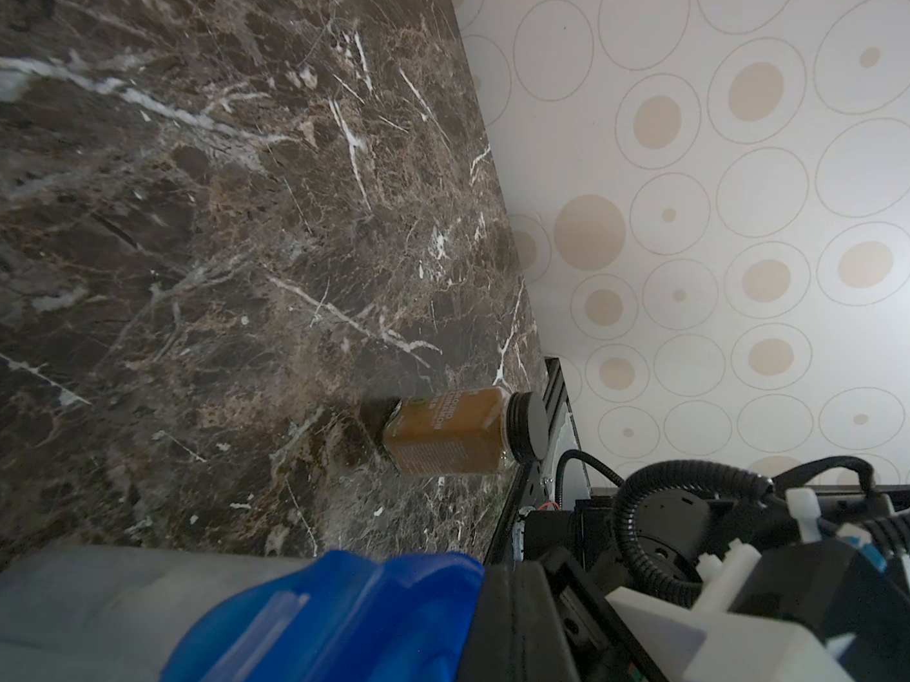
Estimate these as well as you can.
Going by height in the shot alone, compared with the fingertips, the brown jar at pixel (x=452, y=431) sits higher.
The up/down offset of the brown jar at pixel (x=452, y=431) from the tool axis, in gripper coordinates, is 8.6 cm down.
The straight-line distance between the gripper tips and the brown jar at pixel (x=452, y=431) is 18.4 cm.
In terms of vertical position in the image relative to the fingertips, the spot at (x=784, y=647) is further down.
